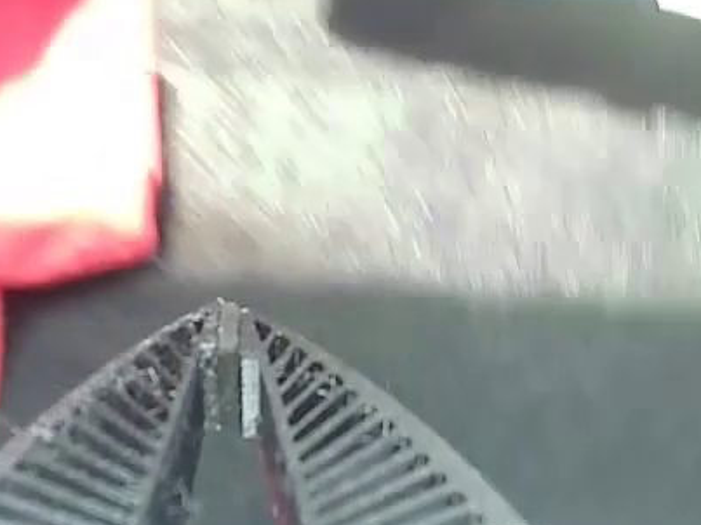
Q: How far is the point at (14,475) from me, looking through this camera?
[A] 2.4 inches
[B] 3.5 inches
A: B
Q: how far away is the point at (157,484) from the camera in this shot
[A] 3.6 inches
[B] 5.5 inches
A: A
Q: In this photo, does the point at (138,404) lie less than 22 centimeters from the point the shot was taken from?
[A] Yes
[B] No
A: A
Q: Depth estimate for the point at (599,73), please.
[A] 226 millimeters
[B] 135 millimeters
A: A
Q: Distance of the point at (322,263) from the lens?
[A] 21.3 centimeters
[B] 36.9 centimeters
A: A
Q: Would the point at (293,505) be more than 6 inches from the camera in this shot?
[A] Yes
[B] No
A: B
